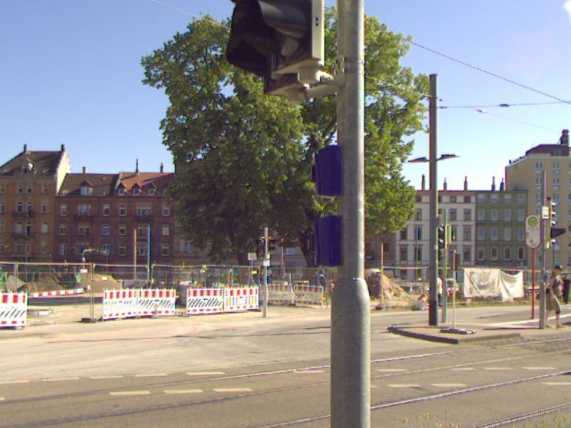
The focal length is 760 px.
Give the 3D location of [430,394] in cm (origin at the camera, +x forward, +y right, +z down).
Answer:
(928, 176, 214)

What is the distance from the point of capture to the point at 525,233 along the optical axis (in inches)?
1082

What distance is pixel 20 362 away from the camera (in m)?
12.0

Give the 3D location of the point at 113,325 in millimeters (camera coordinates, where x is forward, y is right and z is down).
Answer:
(22588, -5260, 3260)

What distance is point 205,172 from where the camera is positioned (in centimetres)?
5301

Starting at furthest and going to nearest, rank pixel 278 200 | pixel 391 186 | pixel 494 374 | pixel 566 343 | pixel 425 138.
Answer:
pixel 391 186
pixel 278 200
pixel 425 138
pixel 566 343
pixel 494 374

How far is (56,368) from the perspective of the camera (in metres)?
11.3

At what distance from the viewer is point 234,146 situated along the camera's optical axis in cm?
4934

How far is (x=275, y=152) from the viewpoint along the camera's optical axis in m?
49.7

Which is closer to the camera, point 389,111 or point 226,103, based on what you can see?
point 226,103

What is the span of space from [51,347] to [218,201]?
36.4 meters

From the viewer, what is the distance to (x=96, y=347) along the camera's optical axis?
14668 mm

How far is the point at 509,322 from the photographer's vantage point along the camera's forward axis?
22382 mm

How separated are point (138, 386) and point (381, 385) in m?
3.13

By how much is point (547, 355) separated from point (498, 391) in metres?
5.01

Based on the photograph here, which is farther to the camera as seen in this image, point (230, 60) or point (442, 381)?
point (442, 381)

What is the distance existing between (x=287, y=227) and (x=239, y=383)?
44061 millimetres

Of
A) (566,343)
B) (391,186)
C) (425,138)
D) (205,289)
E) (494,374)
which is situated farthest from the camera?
(391,186)

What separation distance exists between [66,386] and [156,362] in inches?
108

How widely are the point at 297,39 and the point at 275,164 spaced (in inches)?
1849

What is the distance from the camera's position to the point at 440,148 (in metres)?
22.7

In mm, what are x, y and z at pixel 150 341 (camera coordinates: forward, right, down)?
(16144, -2934, 2672)

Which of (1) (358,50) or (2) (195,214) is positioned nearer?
(1) (358,50)
